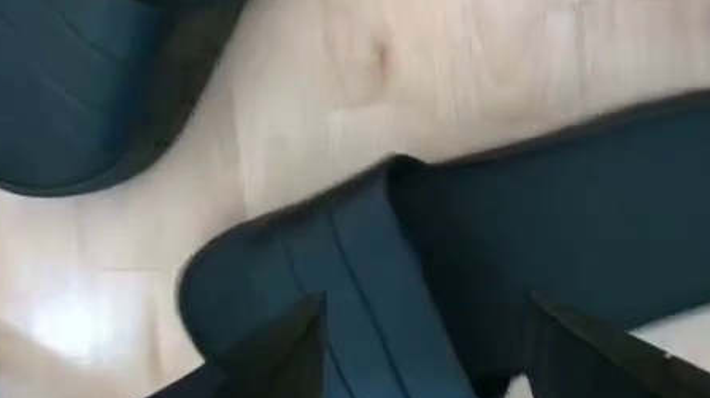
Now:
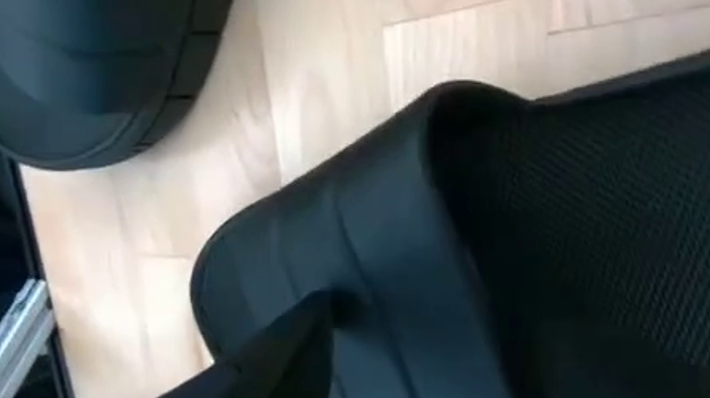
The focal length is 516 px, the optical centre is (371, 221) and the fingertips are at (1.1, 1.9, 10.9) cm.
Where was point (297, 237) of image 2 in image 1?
[299, 248]
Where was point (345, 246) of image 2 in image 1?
[341, 257]
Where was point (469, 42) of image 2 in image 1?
[388, 124]
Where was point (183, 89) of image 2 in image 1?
[167, 139]
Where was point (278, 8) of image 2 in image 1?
[250, 88]
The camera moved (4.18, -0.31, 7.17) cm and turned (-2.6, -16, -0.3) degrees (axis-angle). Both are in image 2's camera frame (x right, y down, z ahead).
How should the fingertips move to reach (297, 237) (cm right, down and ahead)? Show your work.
Same point in image 1: (299, 248)
Lens distortion: small
With the camera's turn undone = (299, 248) rotated by (2.6, 16, 0.3) degrees = (444, 224)
Disparity in x = 444 − 297 = 147 px
Pixels from centre = 444 − 371 = 73 px
Depth = (focal length × move right − pixels from centre × move ahead) ÷ disparity = (516 × 4.18 − 73 × 7.17) ÷ 147 = (2156.88 − 523.41) ÷ 147 = 1633.47 ÷ 147 = 11.1 cm
Right of the camera = (x − centre x) × depth ÷ focal length = (297 − 371) × 11.1 ÷ 516 = -1.6 cm
Down from the camera = (y − centre y) × depth ÷ focal length = (237 − 221) × 11.1 ÷ 516 = 0.3 cm
From the fingertips = (right, down, depth) − fingertips = (-1.6, 0.3, 11.1) − (1.1, 1.9, 10.9) = (-2.7, -1.6, 0.2) cm
Would the fingertips close on that exact spot? maybe
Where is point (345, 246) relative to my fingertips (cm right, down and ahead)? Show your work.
Same point in image 1: (341, 257)
Lens distortion: small
With the camera's turn undone = (341, 257) rotated by (2.6, 16, 0.3) degrees = (487, 234)
Disparity in x = 487 − 345 = 142 px
Pixels from centre = 487 − 371 = 116 px
Depth = (focal length × move right − pixels from centre × move ahead) ÷ disparity = (516 × 4.18 − 116 × 7.17) ÷ 142 = (2156.88 − 831.72) ÷ 142 = 1325.16 ÷ 142 = 9.3 cm
Right of the camera = (x − centre x) × depth ÷ focal length = (345 − 371) × 9.3 ÷ 516 = -0.5 cm
Down from the camera = (y − centre y) × depth ÷ focal length = (246 − 221) × 9.3 ÷ 516 = 0.5 cm
From the fingertips = (right, down, depth) − fingertips = (-0.5, 0.5, 9.3) − (1.1, 1.9, 10.9) = (-1.6, -1.4, -1.6) cm
Would the fingertips close on that exact spot? no
